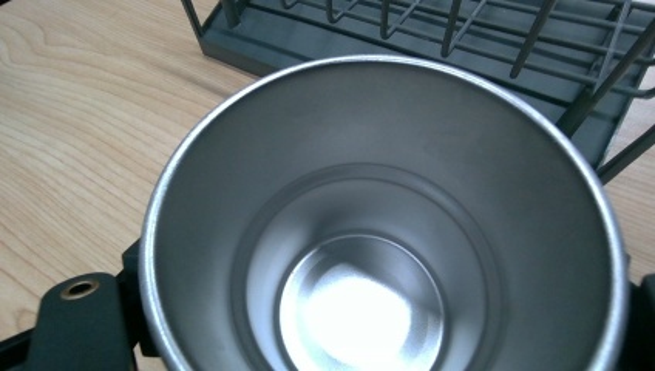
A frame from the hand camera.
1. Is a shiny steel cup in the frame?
Yes
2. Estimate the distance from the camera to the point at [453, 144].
Approx. 7.6 cm
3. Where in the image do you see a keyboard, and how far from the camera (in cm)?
The camera can't see the keyboard from here.
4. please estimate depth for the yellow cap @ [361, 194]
The camera can't see the yellow cap from here.
